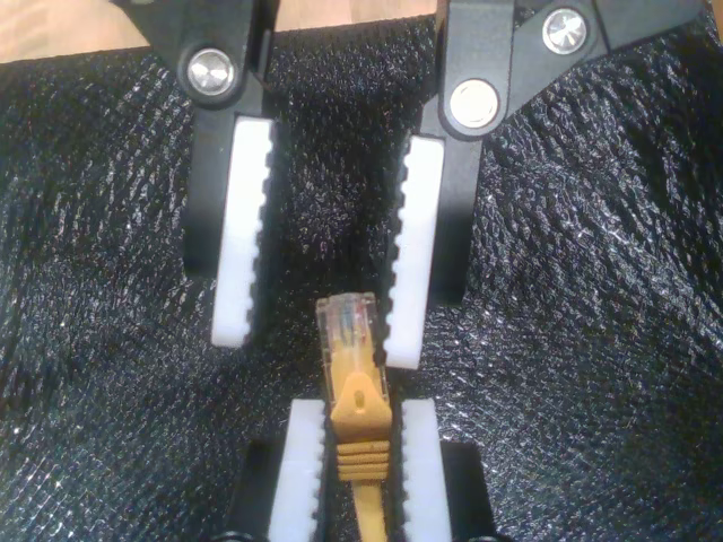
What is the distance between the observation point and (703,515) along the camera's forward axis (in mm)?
414

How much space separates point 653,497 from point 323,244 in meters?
0.256

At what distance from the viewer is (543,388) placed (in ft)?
1.414

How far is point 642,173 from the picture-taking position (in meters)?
0.458

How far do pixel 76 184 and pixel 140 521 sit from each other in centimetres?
33.7

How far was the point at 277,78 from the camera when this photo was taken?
479mm

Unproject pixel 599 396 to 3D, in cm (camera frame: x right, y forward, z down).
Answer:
(14.2, 43.0, 7.9)

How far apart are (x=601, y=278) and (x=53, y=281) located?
356mm

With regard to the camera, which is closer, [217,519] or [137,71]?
[217,519]

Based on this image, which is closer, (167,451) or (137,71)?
(167,451)

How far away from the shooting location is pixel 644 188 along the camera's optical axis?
456 millimetres

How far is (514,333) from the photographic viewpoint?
438 millimetres

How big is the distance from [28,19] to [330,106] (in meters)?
0.315

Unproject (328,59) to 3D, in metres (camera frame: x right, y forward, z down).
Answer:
(-0.029, 0.479, -0.146)

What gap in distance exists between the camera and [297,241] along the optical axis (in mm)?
456

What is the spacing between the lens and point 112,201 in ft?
1.522
